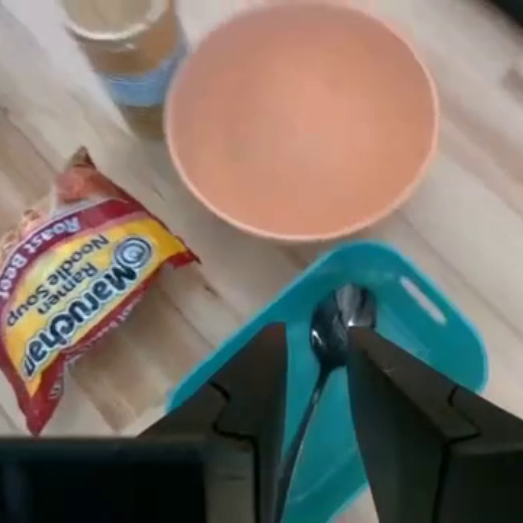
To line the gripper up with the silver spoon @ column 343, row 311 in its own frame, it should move 0.030 m to the right and 0.070 m down.
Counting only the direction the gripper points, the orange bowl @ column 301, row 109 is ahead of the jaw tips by 0.240 m.
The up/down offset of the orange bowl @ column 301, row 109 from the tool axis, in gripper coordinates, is 0.041 m up.
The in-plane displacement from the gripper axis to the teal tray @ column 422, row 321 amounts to 0.075 m to the right and 0.073 m down.
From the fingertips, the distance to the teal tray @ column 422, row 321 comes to 0.183 m.
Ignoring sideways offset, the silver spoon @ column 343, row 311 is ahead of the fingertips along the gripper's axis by 0.157 m.
